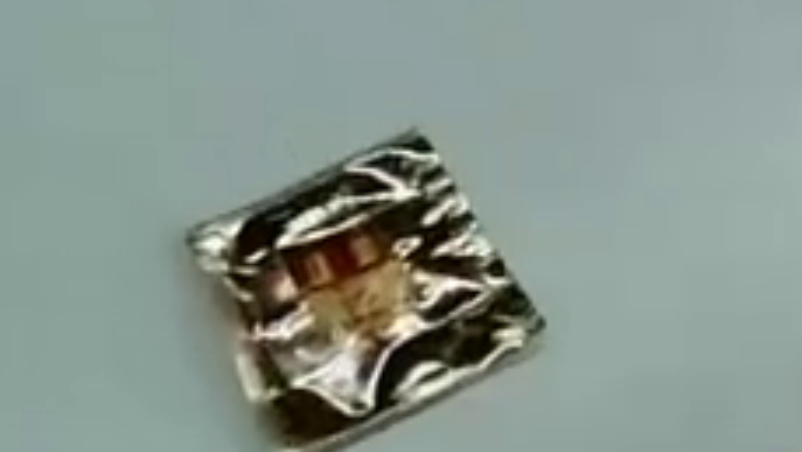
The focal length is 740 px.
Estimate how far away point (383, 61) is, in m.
0.20
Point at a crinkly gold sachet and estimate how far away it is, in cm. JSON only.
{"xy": [362, 338], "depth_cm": 15.5}
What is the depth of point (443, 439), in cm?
14.2
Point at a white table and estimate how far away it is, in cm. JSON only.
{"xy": [744, 5], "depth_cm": 21.2}
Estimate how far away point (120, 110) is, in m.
0.20
